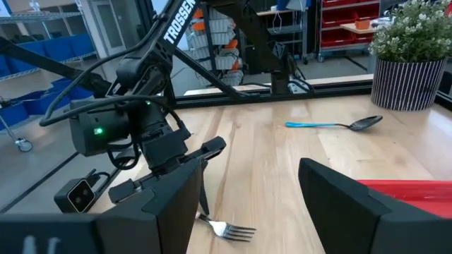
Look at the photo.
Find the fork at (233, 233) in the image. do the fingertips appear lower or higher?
In the image, the fingertips appear higher than the fork at (233, 233).

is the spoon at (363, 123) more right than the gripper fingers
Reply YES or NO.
YES

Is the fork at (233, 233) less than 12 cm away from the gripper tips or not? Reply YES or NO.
NO

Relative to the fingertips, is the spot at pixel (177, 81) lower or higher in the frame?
The spot at pixel (177, 81) is higher in the frame.

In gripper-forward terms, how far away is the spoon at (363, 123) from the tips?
Close to 33.9 cm.

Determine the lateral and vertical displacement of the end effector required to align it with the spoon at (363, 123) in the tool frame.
Move 26.7 cm to the right and 9.9 cm down.

